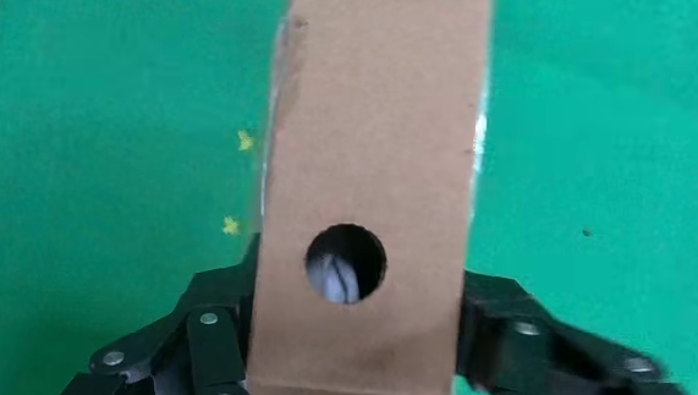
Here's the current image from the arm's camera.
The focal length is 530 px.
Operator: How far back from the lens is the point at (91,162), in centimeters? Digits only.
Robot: 35.8
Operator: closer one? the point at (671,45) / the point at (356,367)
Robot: point at (356,367)
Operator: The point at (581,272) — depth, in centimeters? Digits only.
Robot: 41.0
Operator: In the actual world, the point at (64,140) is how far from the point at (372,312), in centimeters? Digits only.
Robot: 31.0
